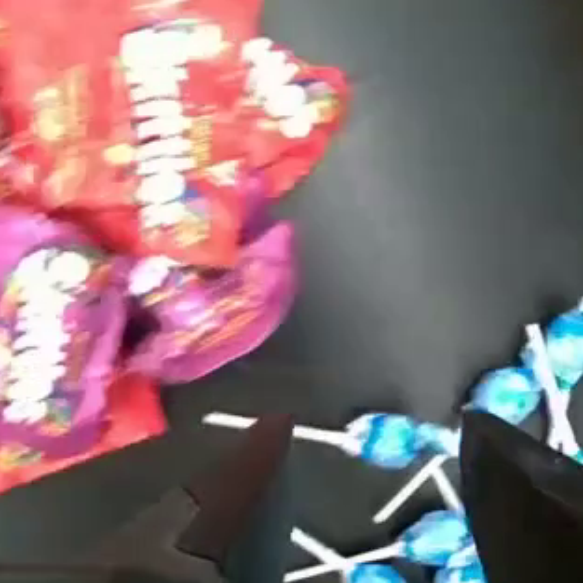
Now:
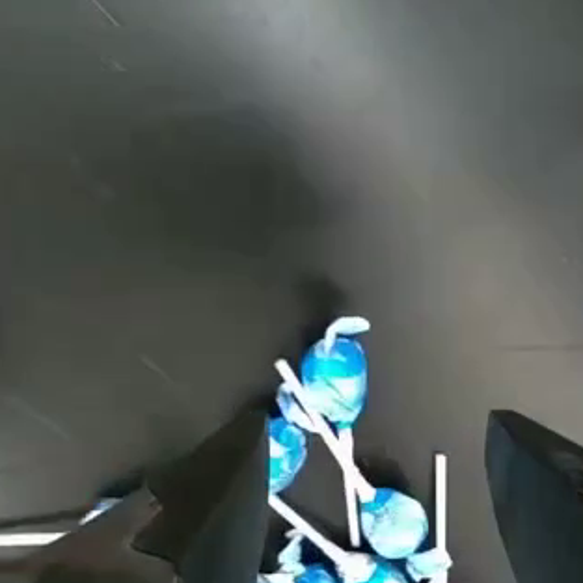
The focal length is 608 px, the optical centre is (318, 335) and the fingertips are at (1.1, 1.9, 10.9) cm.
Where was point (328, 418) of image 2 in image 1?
[558, 376]
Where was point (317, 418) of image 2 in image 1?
[549, 375]
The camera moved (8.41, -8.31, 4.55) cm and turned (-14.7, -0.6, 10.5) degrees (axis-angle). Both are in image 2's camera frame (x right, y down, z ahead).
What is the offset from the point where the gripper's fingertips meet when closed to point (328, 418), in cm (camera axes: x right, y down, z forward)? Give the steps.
Match in image 1: (558, 376)
Lens distortion: small
With the camera's turn undone = (558, 376) rotated by (14.7, 0.6, -10.5) degrees = (561, 172)
Disparity in y = 172 - 418 = -246 px
Pixels from centre = 172 - 335 = -163 px
Depth = (focal length * move down - pixels from centre * move ahead) / disparity = (608 * (-8.31) - (-163) * 4.55) / (-246) = (-5052.48 - (-741.65)) / (-246) = -4310.83 / (-246) = 17.5 cm
Right of the camera = (x - centre x) * depth / focal length = (328 - 318) * 17.5 / 608 = 0.3 cm
Down from the camera = (y - centre y) * depth / focal length = (418 - 335) * 17.5 / 608 = 2.4 cm
From the fingertips = (right, down, depth) - fingertips = (0.3, 2.4, 17.5) - (1.1, 1.9, 10.9) = (-0.8, 0.5, 6.6) cm
If I closed now, would that point be between the fingertips? no
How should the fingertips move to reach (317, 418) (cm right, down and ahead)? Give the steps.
Match in image 1: (549, 375)
Lens distortion: small
With the camera's turn undone = (549, 375) rotated by (14.7, 0.6, -10.5) degrees = (551, 173)
Disparity in y = 173 - 418 = -245 px
Pixels from centre = 173 - 335 = -162 px
Depth = (focal length * move down - pixels from centre * move ahead) / disparity = (608 * (-8.31) - (-162) * 4.55) / (-245) = (-5052.48 - (-737.1)) / (-245) = -4315.38 / (-245) = 17.6 cm
Right of the camera = (x - centre x) * depth / focal length = (317 - 318) * 17.6 / 608 = 0.0 cm
Down from the camera = (y - centre y) * depth / focal length = (418 - 335) * 17.6 / 608 = 2.4 cm
From the fingertips = (right, down, depth) - fingertips = (0.0, 2.4, 17.6) - (1.1, 1.9, 10.9) = (-1.1, 0.5, 6.7) cm
If I closed now, would that point be between the fingertips? no
